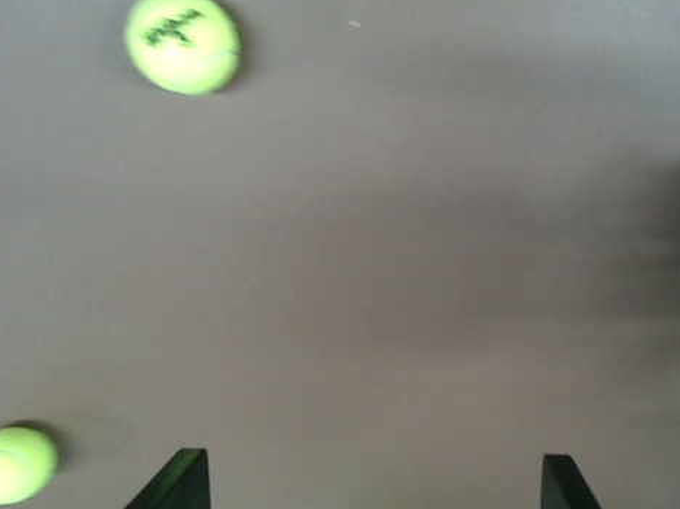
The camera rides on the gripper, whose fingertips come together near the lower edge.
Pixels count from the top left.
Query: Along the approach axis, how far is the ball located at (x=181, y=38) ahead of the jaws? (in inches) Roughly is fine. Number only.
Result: 9
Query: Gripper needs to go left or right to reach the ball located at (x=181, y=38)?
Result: left
